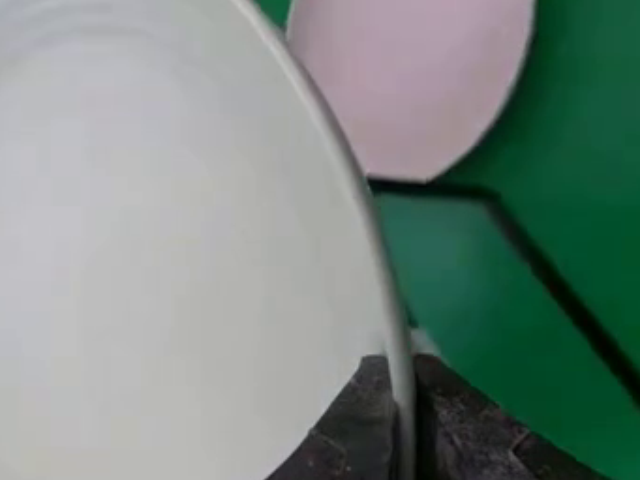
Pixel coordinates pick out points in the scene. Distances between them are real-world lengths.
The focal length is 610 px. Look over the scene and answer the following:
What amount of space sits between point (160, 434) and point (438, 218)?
0.867ft

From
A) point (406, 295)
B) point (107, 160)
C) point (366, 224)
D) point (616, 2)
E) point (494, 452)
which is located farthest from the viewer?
point (406, 295)

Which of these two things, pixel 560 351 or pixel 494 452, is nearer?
pixel 494 452

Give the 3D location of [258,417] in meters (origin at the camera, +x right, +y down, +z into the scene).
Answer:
(-0.014, 0.040, 0.135)

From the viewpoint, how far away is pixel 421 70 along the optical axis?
0.392 m

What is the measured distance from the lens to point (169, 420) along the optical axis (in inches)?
5.95

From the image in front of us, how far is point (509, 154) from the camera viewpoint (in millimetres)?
345

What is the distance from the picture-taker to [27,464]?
0.176m

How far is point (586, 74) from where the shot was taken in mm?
312

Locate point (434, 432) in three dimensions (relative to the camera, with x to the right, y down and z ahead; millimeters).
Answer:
(16, 26, 80)

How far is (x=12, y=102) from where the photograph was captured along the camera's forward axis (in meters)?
0.165

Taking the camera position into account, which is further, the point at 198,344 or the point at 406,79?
the point at 406,79

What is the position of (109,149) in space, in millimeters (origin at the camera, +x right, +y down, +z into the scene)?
(-50, -22, 151)

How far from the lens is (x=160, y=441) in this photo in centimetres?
15.4

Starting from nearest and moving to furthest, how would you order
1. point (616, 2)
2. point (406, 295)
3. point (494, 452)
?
point (494, 452) < point (616, 2) < point (406, 295)

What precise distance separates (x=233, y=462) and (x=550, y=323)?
23.4 centimetres

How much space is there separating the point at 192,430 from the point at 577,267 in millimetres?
237

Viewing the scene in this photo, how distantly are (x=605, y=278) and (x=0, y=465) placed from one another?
0.895ft

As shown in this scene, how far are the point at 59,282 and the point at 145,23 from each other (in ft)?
0.243

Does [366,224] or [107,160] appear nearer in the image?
[366,224]

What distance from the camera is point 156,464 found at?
15.5 centimetres

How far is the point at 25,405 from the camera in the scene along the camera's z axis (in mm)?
177

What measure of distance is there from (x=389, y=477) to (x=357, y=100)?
0.392 m
